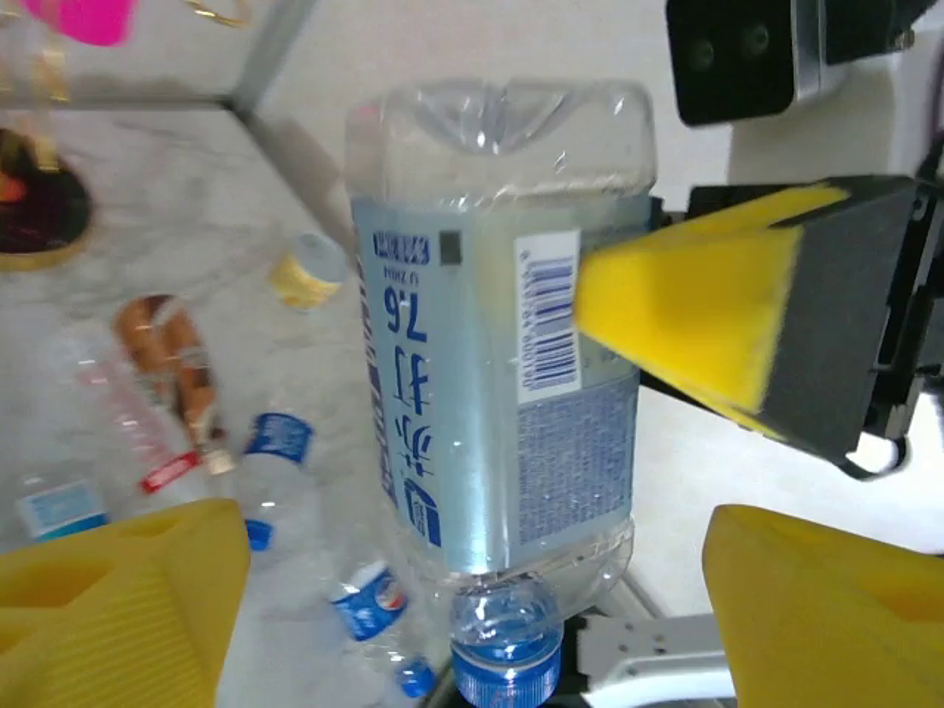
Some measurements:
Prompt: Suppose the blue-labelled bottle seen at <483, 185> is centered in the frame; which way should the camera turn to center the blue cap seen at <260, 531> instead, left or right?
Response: left

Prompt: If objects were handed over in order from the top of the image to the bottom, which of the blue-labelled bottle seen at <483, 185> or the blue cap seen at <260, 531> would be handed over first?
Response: the blue-labelled bottle

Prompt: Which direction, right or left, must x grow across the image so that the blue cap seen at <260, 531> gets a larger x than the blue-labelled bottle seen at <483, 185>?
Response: left

